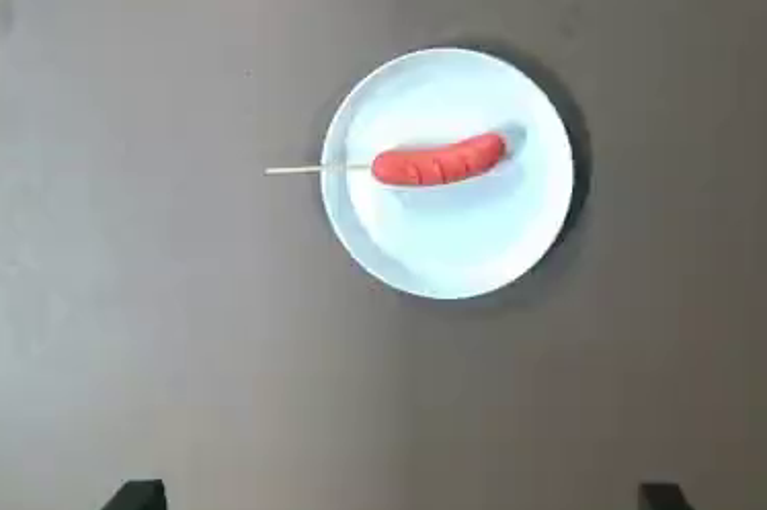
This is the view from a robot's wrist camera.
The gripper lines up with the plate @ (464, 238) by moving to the right.
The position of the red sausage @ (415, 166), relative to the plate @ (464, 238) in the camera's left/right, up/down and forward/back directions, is 0.036 m left, 0.052 m up and 0.034 m back.
